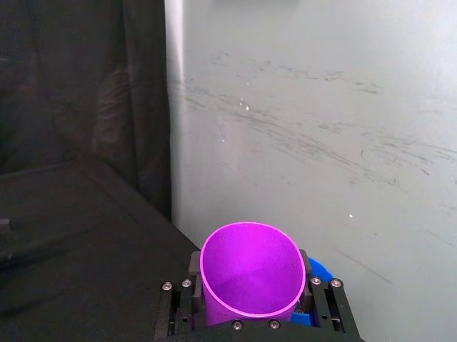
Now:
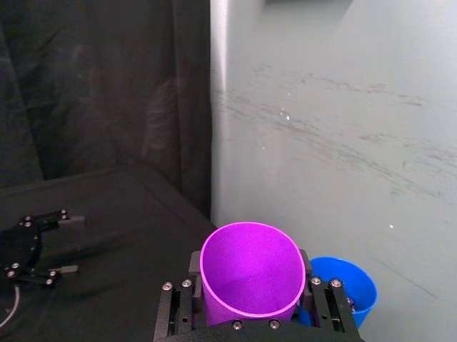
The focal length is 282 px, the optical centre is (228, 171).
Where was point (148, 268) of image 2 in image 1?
[94, 273]
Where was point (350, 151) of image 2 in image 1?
[309, 141]
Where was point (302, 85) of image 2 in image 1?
[261, 73]
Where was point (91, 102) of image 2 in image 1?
[29, 90]
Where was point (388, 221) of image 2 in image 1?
[348, 211]
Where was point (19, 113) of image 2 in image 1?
out of view
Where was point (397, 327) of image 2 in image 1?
[357, 315]
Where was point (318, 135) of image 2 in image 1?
[278, 125]
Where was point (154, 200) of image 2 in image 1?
[104, 198]
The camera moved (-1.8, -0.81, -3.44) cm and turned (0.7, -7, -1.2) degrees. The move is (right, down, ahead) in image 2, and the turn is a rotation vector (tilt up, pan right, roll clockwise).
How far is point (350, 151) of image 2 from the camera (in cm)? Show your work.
Same point in image 1: (309, 141)
Lens distortion: small
Corrected for the turn = (309, 141) rotated by (-0.7, 7, 1.2) degrees = (348, 145)
Shift in y = 145 - 151 = -6 px, too small to triangulate
Depth ≈ 59.1 cm
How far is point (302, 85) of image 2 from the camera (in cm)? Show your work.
Same point in image 1: (261, 73)
Lens distortion: small
Corrected for the turn = (261, 73) rotated by (-0.7, 7, 1.2) degrees = (298, 76)
Shift in y = 76 - 85 = -9 px, too small to triangulate
Depth ≈ 66.3 cm
